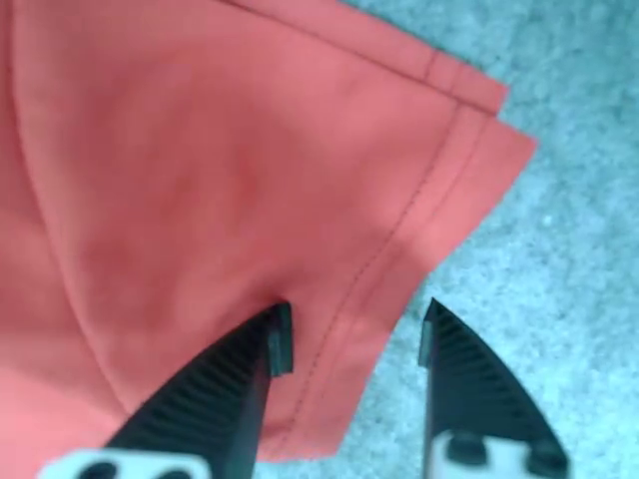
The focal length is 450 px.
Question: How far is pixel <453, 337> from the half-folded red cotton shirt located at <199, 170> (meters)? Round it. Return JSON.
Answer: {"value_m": 0.08}

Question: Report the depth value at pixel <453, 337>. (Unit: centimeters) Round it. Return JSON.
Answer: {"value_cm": 11}

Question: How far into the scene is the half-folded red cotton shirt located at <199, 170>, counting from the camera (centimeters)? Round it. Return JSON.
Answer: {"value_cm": 11}

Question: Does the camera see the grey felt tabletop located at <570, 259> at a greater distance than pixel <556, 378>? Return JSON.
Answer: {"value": false}

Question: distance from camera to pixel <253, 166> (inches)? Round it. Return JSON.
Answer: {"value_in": 4}

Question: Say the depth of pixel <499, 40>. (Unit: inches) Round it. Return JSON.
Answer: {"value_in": 4}

